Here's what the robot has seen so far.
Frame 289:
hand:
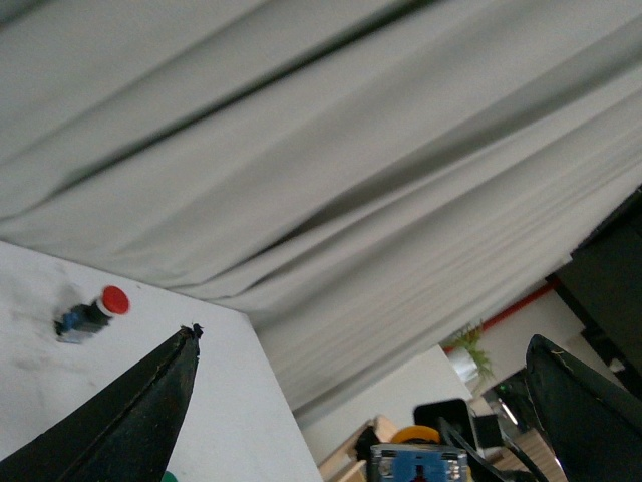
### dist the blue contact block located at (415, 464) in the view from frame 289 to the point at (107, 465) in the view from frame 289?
0.182m

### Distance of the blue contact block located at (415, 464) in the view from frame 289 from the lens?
0.207m

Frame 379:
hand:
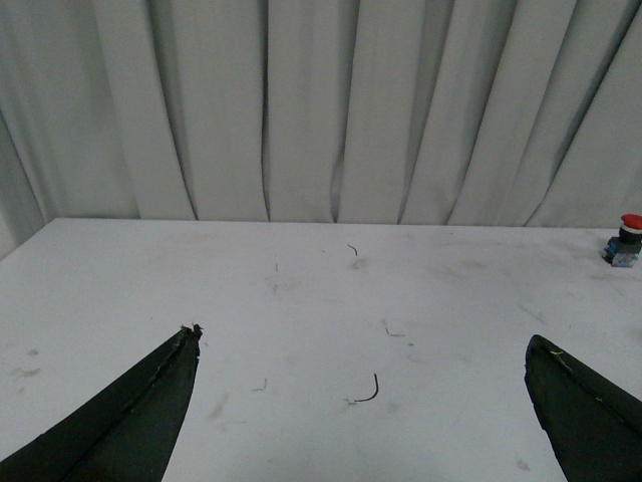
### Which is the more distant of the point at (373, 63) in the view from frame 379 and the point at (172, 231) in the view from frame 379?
the point at (172, 231) in the view from frame 379

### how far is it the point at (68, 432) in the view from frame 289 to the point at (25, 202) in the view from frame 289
0.434m

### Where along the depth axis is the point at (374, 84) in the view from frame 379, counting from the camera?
0.547m

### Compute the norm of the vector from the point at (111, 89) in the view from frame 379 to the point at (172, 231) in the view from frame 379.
0.227m

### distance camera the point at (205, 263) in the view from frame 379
0.584m

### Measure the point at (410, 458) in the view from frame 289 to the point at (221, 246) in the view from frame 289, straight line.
0.493m

